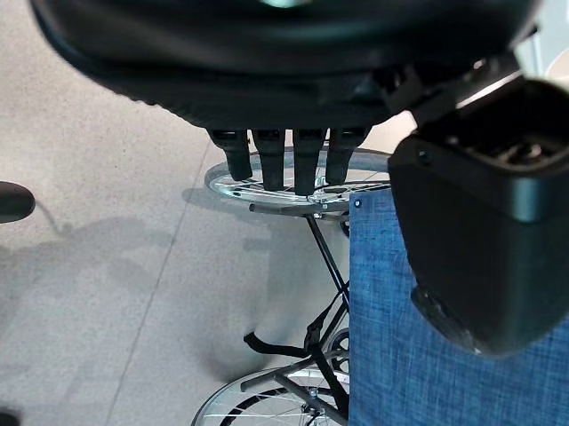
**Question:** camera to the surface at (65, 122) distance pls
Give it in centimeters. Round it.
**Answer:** 48 centimeters.

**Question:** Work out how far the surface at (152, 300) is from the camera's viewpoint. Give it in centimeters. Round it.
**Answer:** 56 centimeters.

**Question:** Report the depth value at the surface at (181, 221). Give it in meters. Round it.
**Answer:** 0.57 meters.

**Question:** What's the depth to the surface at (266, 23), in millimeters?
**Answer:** 51 millimeters.

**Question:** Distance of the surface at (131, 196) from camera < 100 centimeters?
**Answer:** Yep.

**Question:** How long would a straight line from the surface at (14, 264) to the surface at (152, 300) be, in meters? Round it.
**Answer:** 0.23 meters.

